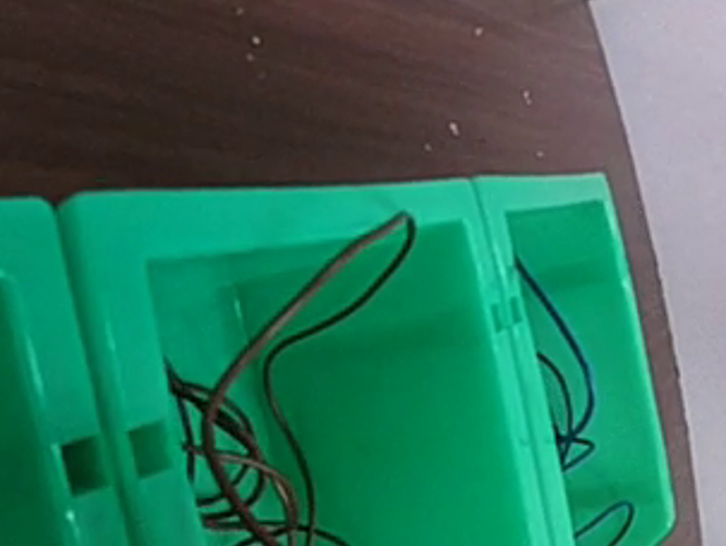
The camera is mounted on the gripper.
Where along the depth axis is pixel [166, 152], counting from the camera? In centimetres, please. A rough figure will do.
22cm.

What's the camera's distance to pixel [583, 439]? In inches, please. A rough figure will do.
12in.

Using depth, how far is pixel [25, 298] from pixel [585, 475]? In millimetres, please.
260mm.

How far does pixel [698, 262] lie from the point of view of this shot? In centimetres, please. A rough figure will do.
68cm.

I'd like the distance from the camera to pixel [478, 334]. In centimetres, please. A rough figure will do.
19cm.

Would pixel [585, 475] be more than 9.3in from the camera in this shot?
Yes.

